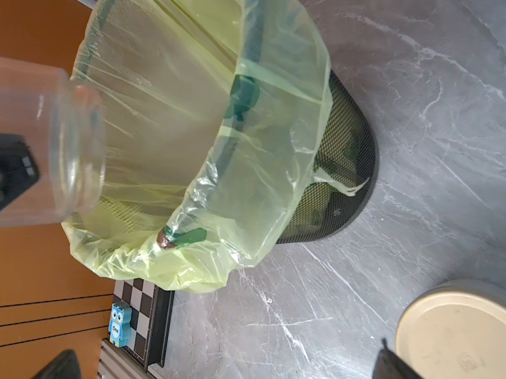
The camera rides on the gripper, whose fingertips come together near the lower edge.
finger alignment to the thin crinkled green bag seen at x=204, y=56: left 0.025 meters, up 0.073 meters
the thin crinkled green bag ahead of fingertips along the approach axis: 0.266 meters
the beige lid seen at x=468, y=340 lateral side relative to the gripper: right
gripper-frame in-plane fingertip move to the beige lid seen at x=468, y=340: right 0.155 meters, down 0.074 meters
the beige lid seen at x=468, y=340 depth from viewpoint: 0.190 meters
